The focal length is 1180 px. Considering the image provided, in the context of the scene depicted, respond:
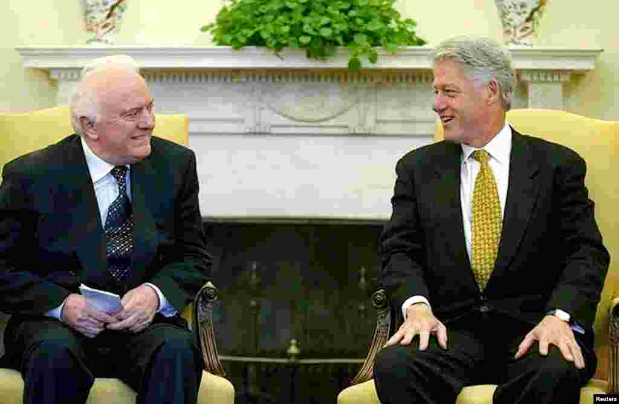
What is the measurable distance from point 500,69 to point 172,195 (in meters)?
1.03

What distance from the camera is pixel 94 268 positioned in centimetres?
333

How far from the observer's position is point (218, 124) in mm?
5297

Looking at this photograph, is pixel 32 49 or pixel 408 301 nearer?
pixel 408 301

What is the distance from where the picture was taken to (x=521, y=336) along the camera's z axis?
329cm

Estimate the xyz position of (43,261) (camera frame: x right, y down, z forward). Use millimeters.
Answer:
(-763, 171, 3387)

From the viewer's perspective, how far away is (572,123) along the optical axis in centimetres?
376

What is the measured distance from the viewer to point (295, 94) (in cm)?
527

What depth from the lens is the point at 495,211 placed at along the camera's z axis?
11.1 ft

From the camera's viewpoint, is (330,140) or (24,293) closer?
(24,293)

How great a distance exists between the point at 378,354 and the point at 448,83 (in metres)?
0.83

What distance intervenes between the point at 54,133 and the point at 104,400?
1.10 m

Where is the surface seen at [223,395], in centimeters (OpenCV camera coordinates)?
(-23, 52, 319)

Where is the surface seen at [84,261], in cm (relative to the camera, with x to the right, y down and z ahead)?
(-64, 17, 334)

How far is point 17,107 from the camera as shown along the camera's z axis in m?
5.46

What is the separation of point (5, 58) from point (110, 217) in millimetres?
2317

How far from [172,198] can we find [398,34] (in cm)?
197

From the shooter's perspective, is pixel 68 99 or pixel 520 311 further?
pixel 68 99

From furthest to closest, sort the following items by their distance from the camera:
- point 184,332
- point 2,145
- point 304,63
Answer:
point 304,63 > point 2,145 > point 184,332

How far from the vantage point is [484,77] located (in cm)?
343

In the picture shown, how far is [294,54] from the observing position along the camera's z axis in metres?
5.12

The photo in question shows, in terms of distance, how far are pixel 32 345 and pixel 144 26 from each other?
8.98 ft

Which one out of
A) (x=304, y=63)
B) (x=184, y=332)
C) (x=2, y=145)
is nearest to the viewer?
(x=184, y=332)
